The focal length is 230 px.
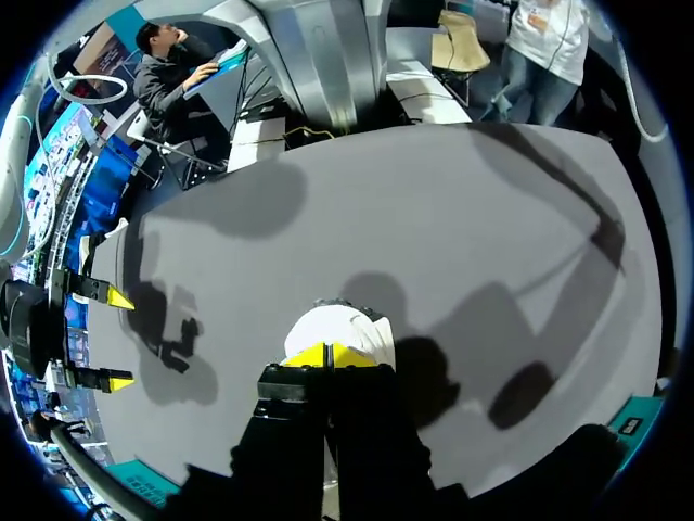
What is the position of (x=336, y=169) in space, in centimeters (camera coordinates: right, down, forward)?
(-0.4, -12.6, 30.7)

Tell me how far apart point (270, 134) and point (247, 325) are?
655mm

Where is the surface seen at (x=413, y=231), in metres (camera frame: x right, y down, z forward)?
(0.087, -0.033, 0.260)

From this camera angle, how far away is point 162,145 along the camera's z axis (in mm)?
991

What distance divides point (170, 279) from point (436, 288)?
40.1 cm

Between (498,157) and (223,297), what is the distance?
1.487ft

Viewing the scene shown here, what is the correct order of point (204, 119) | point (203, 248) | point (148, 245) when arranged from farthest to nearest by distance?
point (204, 119) > point (148, 245) > point (203, 248)

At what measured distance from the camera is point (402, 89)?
24.97 inches

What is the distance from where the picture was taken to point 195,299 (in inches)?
11.49

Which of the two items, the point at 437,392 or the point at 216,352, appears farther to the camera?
the point at 216,352

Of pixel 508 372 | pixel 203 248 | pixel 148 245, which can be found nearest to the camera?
pixel 508 372

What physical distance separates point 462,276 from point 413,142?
205 mm

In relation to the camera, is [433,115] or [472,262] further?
[433,115]

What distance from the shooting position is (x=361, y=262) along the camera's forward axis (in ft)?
0.859

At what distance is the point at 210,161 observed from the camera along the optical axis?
53.88 inches

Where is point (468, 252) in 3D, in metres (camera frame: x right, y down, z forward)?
(0.152, -0.009, 0.240)

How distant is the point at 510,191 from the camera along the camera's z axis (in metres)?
0.248

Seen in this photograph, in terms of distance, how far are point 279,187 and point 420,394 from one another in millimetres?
326

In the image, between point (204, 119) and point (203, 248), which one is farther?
point (204, 119)

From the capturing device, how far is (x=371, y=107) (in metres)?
0.586

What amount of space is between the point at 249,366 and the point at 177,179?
6.267 feet

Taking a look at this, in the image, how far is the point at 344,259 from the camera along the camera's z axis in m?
0.267

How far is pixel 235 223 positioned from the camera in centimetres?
31.5
